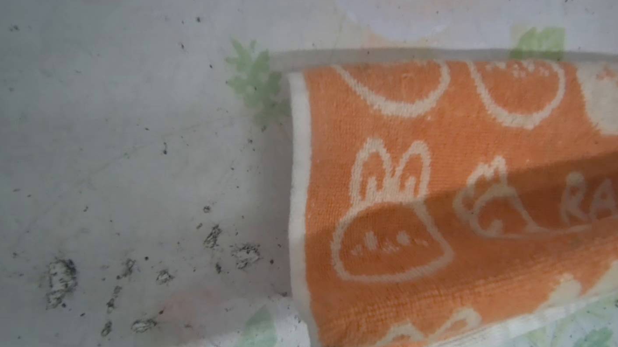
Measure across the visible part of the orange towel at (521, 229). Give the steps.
True size ≈ 12.7 cm
Opposite edges: (519, 61), (523, 331)
Size in the image = √((523 - 519)² + (331 - 61)²) = 270 px
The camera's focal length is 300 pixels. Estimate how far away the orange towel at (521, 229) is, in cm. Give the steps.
Distance = focal length · true size / size in the image = 300 · 12.7 / 270 = 14.1 cm
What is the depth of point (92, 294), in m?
0.12
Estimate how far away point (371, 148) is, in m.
0.12
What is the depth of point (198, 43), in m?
0.12
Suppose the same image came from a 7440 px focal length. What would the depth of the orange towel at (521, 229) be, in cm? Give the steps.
Distance = focal length · true size / size in the image = 7440 · 12.7 / 270 = 350.0 cm
